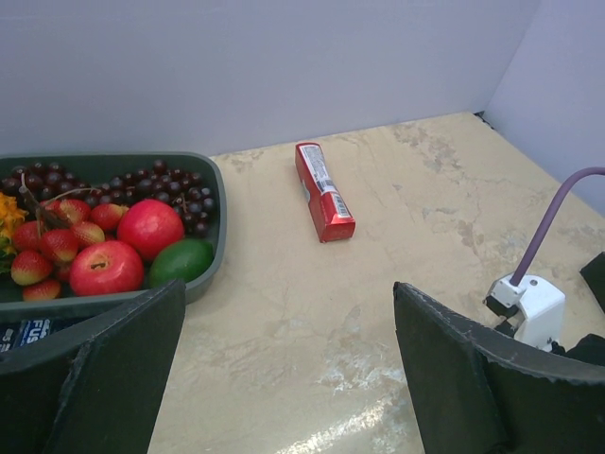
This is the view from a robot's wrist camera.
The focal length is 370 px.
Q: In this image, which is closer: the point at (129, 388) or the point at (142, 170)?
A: The point at (129, 388).
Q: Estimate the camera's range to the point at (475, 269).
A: 56 centimeters.
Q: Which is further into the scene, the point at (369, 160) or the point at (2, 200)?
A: The point at (369, 160).
